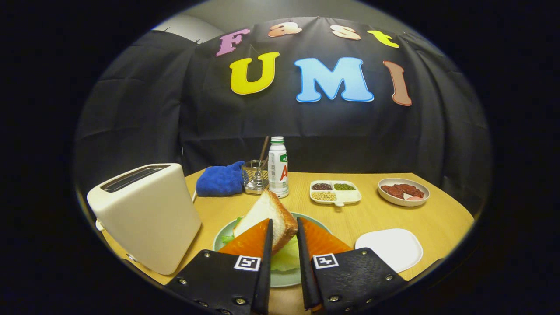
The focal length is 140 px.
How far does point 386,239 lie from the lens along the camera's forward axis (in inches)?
7.32

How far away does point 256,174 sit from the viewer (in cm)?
45.7

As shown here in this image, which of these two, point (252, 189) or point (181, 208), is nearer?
point (181, 208)

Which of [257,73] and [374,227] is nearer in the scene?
[374,227]

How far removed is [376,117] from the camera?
0.527 metres

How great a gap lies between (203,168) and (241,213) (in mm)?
665

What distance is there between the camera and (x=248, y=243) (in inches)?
3.62

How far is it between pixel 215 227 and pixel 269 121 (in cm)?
56.4

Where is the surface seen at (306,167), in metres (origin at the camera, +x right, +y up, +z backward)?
(0.102, -0.023, -0.678)

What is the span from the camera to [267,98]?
0.639m

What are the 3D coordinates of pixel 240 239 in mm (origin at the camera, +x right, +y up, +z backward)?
(-36, -71, -96)

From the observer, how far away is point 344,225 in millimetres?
277

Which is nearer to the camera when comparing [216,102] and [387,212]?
[387,212]

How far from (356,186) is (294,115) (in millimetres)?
441

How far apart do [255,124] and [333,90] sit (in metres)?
0.421

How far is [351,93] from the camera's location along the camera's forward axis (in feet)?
1.714

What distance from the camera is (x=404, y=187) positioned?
1.243ft

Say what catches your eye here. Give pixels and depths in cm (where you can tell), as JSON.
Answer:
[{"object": "wooden counter", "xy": [371, 217], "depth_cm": 28.7}, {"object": "brown crust", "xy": [288, 221], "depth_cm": 12.4}, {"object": "white square tray", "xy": [390, 249]}, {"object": "round light-green plate", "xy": [280, 280]}, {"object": "cream-coloured box-shaped toaster", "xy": [146, 214]}]
